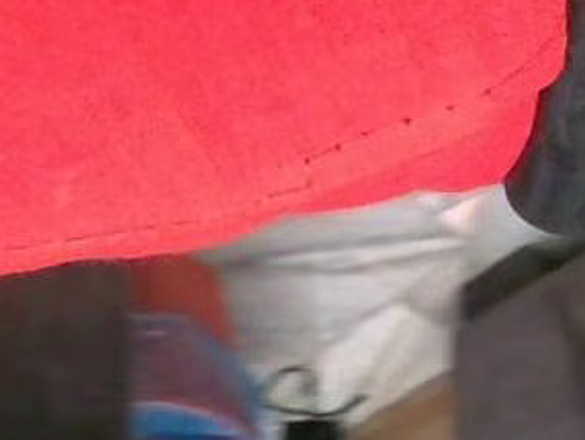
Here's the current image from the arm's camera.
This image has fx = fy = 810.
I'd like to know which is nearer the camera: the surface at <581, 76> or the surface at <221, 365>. Closer: the surface at <581, 76>
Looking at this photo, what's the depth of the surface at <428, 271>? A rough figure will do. Looks like 114 cm.
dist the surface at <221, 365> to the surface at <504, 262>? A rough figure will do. Roughly 43 cm in a straight line.
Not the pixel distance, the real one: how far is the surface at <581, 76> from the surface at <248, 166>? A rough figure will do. About 3 cm.
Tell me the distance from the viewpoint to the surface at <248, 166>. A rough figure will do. Close to 6 cm.
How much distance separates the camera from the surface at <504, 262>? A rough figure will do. 112 cm from the camera.
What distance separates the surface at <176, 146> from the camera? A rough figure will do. The surface at <176, 146> sits about 6 cm away.
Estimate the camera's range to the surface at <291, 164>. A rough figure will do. 6 cm, roughly.
